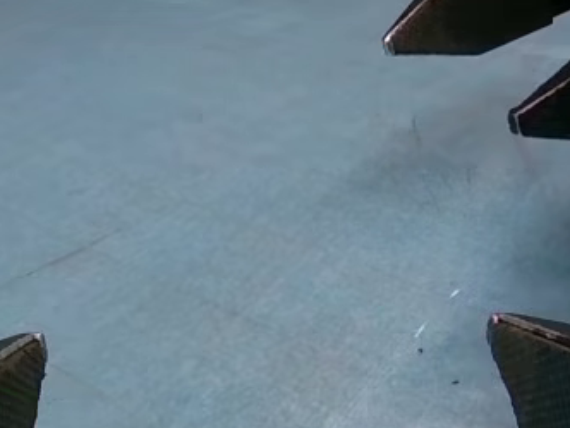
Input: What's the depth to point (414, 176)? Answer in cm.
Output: 22.0
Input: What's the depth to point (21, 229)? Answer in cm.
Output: 19.9
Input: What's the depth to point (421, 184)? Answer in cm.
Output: 21.6
